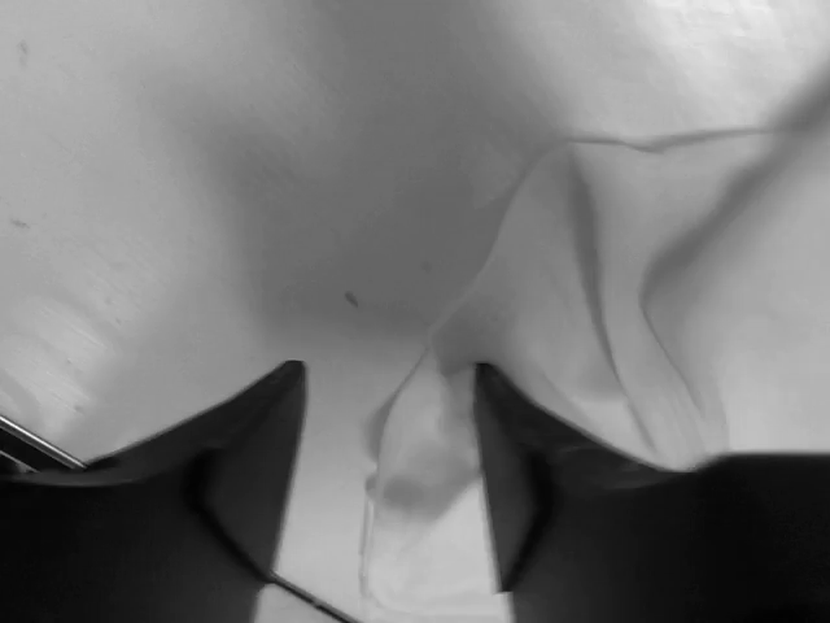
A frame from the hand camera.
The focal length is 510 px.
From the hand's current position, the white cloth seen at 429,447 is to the right.
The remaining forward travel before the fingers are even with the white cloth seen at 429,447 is 0.010 m.
